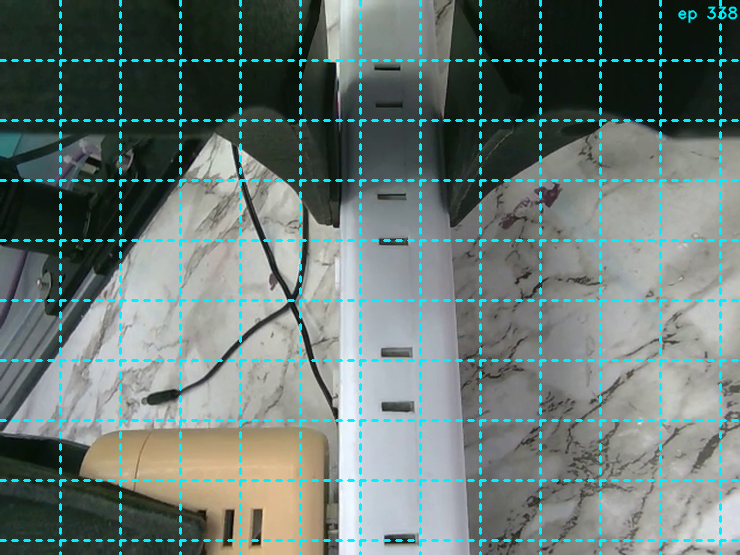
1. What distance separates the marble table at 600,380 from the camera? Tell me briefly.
15 centimeters from the camera.
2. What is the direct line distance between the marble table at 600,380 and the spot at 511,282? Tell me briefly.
I get 5 centimeters.
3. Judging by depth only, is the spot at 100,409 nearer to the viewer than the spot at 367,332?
no
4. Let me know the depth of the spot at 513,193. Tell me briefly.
Looks like 18 centimeters.
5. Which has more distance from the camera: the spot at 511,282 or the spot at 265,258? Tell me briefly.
The spot at 265,258 is further away.
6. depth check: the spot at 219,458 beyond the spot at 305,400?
no
